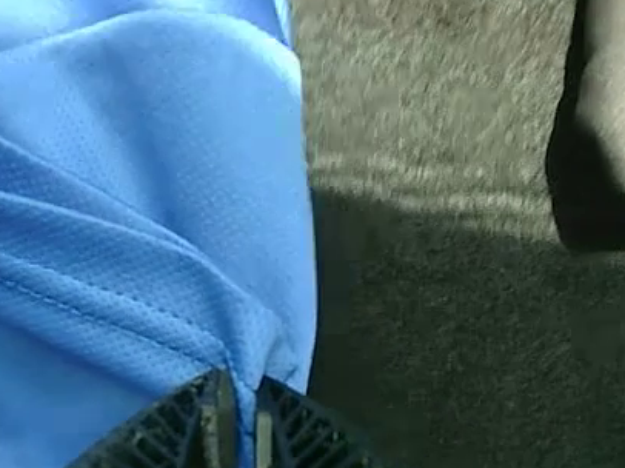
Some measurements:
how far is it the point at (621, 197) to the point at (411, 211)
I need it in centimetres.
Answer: approx. 5.5 centimeters
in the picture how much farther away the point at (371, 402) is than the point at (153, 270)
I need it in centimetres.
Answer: approx. 5.9 centimeters
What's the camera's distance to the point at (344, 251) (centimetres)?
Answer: approx. 19.5 centimeters
